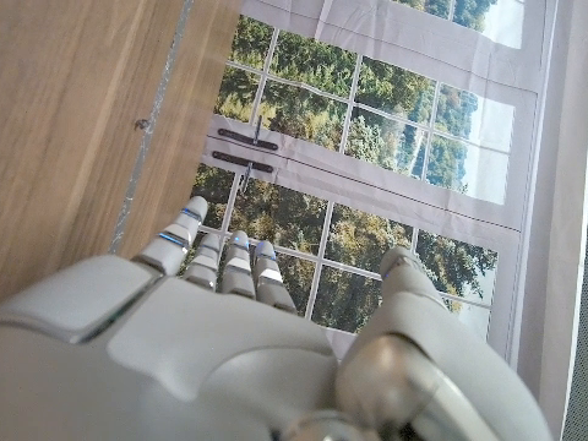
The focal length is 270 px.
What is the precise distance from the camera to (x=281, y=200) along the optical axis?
21.89 inches

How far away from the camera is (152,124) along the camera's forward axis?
274 mm

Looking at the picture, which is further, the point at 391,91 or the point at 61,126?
the point at 391,91

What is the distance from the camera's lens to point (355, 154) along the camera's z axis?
1.992 ft

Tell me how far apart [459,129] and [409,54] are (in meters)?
0.201

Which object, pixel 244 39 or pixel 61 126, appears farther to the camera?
pixel 244 39

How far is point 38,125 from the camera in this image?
0.135m

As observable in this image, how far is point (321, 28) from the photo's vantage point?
2.124 feet

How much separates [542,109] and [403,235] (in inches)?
18.93

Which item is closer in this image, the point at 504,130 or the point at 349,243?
the point at 349,243

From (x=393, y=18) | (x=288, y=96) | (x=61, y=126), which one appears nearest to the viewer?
(x=61, y=126)

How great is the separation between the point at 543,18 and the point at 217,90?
862 millimetres

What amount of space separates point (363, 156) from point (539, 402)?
617mm

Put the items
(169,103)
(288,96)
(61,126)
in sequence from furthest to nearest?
(288,96)
(169,103)
(61,126)

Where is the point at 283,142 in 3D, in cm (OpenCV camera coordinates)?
(-2.4, -15.0, 57.6)

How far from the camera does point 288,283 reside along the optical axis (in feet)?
1.759

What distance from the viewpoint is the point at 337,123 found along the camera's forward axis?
2.004 ft

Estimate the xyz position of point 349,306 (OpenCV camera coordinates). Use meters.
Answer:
(0.111, 0.162, 0.555)

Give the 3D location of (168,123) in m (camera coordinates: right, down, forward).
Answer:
(-0.151, -0.107, 0.320)

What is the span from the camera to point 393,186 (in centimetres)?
61.6

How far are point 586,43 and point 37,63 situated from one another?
3.746ft

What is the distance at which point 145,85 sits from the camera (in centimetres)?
24.2

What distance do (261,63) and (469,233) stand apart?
58.0cm
